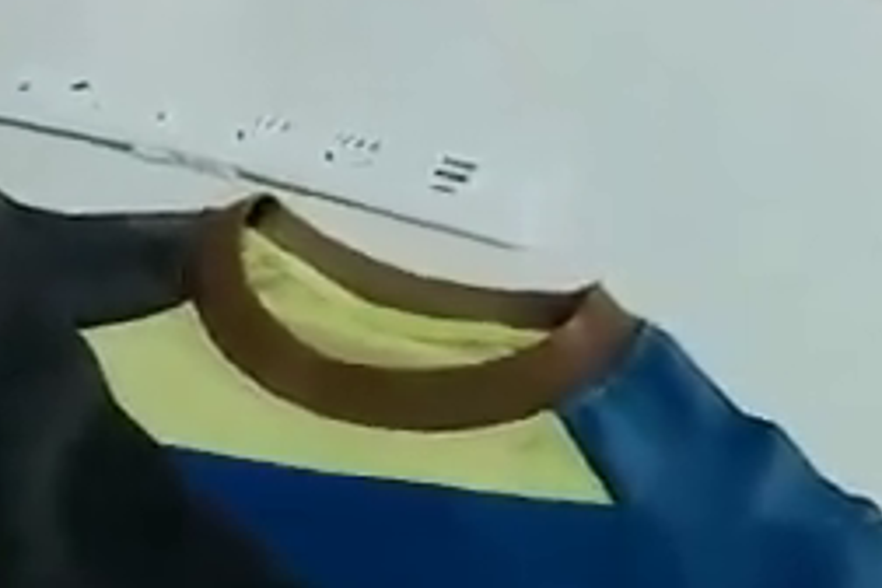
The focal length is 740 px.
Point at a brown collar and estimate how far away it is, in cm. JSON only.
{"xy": [481, 393], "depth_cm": 20.2}
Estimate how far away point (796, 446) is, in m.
0.19
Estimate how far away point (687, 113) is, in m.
0.34
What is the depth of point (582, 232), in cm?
26.4
